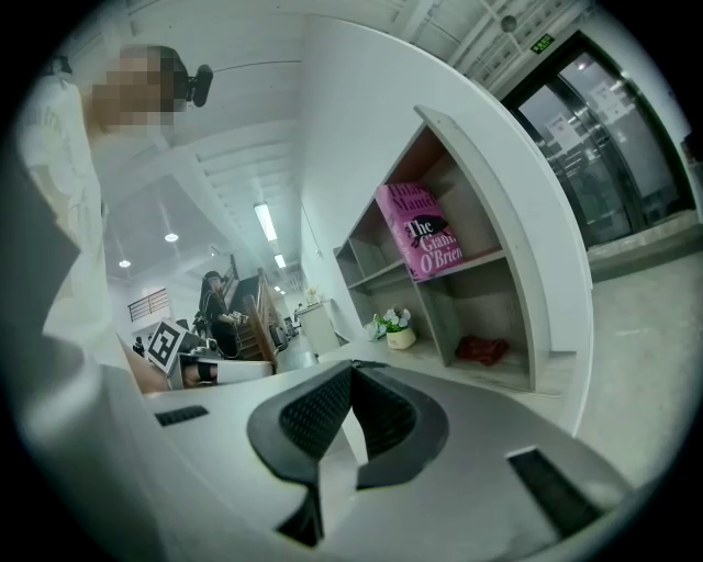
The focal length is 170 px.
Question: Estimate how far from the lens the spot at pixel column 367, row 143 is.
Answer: About 0.597 metres

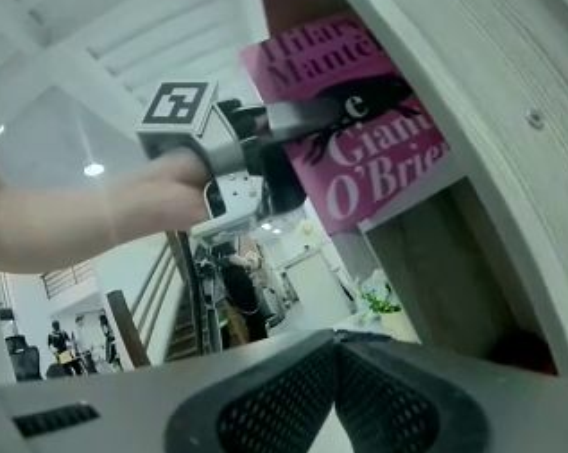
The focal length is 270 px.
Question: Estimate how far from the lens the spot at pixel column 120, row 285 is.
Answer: About 3.460 metres

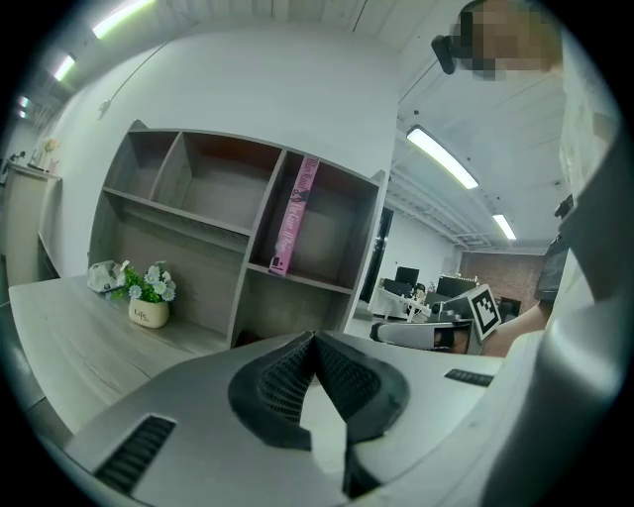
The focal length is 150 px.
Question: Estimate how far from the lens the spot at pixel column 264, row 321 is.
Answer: About 0.444 metres

